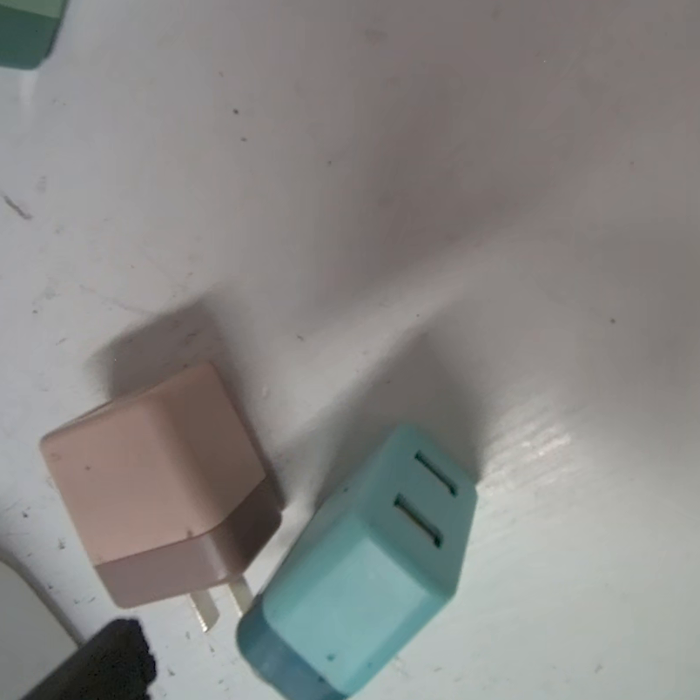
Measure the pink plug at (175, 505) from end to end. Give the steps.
True size ≈ 4.7 cm
Endpoints: (125, 395), (213, 587)
Size in pixels = √((213 − 125)² + (587 − 395)²) = 211 px
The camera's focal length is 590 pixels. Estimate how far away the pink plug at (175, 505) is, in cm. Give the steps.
Distance from the camera = focal length × true size ÷ size in pixels = 590 × 4.7 ÷ 211 = 13.1 cm
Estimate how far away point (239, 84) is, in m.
0.131
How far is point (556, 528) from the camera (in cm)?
14.3
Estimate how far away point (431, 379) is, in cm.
14.0
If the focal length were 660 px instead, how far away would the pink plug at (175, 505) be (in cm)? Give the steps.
Distance from the camera = focal length × true size ÷ size in pixels = 660 × 4.7 ÷ 211 = 14.7 cm
